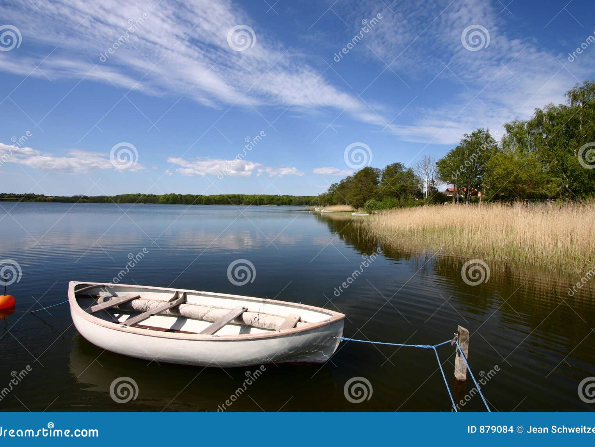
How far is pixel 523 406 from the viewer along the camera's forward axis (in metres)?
4.17

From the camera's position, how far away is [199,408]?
414cm

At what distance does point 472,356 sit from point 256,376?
3809mm

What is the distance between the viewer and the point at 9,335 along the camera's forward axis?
20.2 ft

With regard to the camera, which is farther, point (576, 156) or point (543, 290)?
point (576, 156)

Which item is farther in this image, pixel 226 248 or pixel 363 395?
pixel 226 248

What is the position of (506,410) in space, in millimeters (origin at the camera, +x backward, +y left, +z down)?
(-4113, -2789, 2492)

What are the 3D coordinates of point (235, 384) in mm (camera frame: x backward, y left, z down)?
(-4608, 921, 2390)

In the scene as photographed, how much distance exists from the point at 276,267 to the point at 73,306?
748cm

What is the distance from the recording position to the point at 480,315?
24.1ft

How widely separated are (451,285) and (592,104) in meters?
25.0

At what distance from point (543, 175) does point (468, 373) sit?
88.3 ft

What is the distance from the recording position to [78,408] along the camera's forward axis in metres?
4.08

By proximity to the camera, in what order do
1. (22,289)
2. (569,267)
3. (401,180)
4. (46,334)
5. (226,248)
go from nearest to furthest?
(46,334) < (22,289) < (569,267) < (226,248) < (401,180)

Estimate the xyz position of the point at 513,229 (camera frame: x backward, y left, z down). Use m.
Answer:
(-13.37, -9.37, 0.25)

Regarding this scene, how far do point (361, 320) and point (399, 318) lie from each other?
3.00 ft

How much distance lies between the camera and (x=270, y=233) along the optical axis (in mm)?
24815

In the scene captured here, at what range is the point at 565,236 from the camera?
1132 cm

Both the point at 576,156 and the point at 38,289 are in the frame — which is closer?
the point at 38,289

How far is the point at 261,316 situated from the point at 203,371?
127 centimetres

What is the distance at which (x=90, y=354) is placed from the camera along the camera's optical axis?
5482 millimetres

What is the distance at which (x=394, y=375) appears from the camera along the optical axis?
16.0 feet
